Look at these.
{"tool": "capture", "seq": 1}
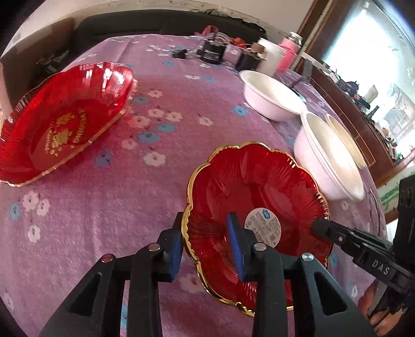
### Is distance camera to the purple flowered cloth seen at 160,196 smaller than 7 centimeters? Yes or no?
no

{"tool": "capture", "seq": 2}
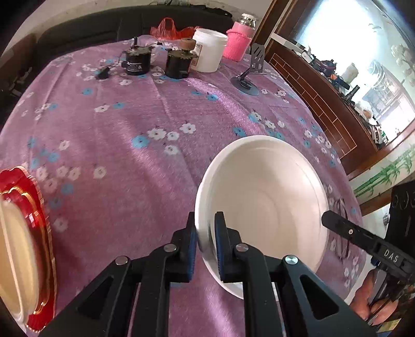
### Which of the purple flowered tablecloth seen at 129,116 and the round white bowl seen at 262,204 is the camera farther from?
the purple flowered tablecloth

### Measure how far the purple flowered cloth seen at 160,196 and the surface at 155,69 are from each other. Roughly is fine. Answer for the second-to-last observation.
26 centimeters

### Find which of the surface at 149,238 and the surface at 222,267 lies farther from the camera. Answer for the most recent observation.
the surface at 149,238

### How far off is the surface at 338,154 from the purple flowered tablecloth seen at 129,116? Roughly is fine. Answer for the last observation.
110 centimeters

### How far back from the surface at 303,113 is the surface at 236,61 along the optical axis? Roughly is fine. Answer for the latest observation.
6 centimeters

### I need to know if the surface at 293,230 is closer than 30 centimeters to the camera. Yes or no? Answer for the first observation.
yes

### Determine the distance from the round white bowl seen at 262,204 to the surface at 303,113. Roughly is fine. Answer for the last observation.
38 centimeters

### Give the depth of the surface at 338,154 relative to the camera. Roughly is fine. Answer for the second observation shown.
76 centimeters

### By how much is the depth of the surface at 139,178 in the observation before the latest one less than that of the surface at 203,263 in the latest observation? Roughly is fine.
2 centimeters

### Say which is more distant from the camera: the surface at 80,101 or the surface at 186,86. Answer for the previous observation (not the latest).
the surface at 186,86

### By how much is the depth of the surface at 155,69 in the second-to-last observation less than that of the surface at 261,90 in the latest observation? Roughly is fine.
13 centimeters

